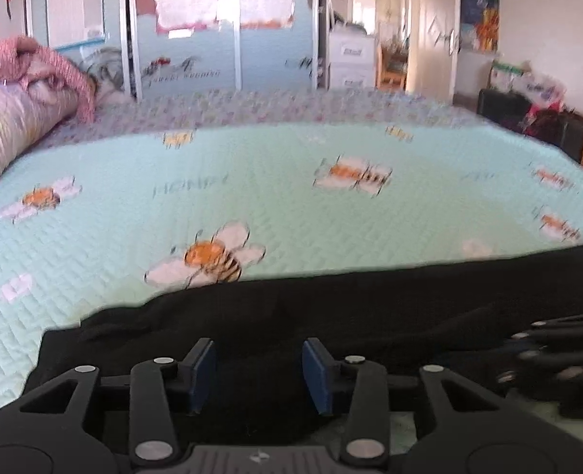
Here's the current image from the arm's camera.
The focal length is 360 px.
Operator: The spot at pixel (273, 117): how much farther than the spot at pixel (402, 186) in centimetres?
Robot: The spot at pixel (273, 117) is farther by 44.0 cm.
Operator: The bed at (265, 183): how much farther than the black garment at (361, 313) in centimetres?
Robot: The bed at (265, 183) is farther by 28.5 cm.
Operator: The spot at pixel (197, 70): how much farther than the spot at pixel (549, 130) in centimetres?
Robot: The spot at pixel (197, 70) is farther by 72.9 cm.
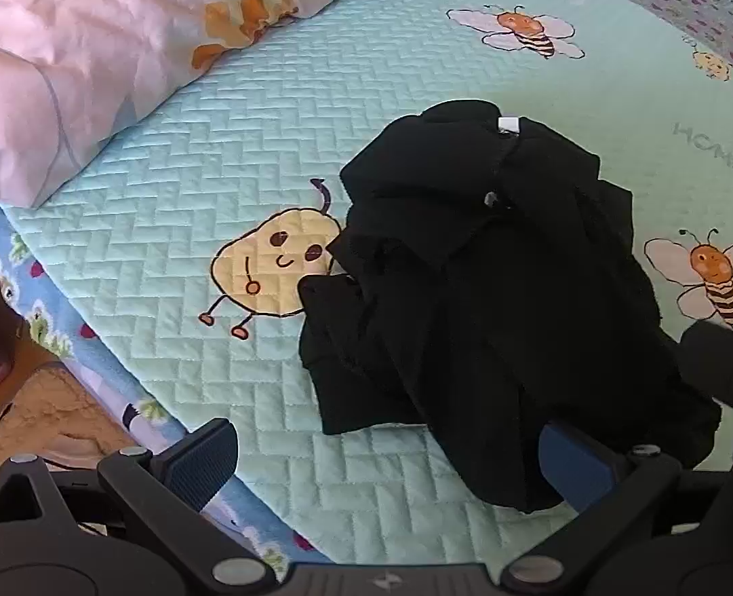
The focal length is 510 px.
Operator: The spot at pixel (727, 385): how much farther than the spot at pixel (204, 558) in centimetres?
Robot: The spot at pixel (727, 385) is farther by 3.1 cm.
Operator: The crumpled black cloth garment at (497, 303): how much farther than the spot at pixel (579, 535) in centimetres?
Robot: The crumpled black cloth garment at (497, 303) is farther by 13.2 cm.
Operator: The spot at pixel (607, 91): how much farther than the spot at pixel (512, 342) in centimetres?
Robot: The spot at pixel (607, 91) is farther by 30.6 cm.
